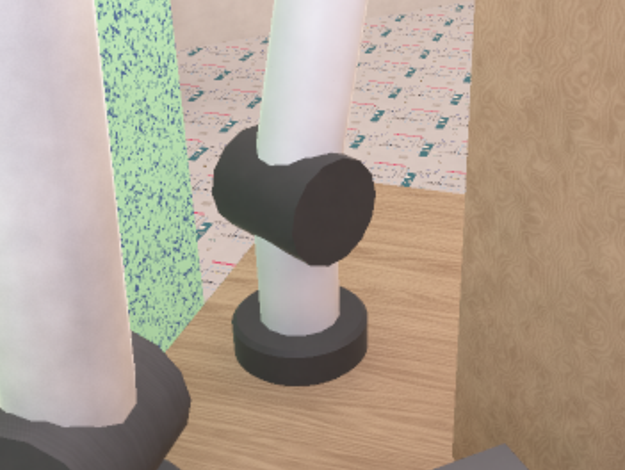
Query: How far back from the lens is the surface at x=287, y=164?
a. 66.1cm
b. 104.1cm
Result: a. 66.1cm
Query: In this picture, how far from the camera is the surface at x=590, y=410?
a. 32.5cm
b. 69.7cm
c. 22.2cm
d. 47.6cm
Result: d. 47.6cm
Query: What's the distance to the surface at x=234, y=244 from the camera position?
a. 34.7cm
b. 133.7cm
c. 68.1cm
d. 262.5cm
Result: d. 262.5cm
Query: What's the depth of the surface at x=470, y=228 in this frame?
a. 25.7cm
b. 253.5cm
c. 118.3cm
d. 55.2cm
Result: d. 55.2cm
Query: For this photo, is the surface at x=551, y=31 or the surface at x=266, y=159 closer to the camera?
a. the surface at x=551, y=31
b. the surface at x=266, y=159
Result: a. the surface at x=551, y=31
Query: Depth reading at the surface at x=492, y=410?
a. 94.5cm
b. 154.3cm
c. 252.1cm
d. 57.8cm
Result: d. 57.8cm
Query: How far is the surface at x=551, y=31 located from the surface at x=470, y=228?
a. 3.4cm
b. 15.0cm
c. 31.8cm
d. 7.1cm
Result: b. 15.0cm
